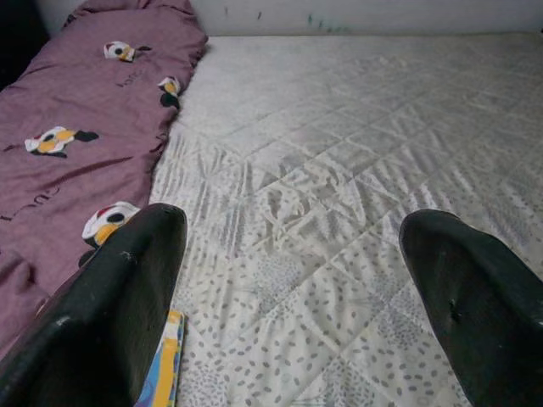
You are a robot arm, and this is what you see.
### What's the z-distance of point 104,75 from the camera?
92.5 centimeters

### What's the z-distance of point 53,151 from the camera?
68.2 centimeters

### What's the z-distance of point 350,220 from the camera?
55.5 centimeters

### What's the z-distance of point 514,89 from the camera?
91.3 centimeters

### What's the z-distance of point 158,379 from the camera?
37.0 centimeters

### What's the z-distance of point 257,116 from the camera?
81.4 centimeters

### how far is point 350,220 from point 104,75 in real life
77.9 centimeters

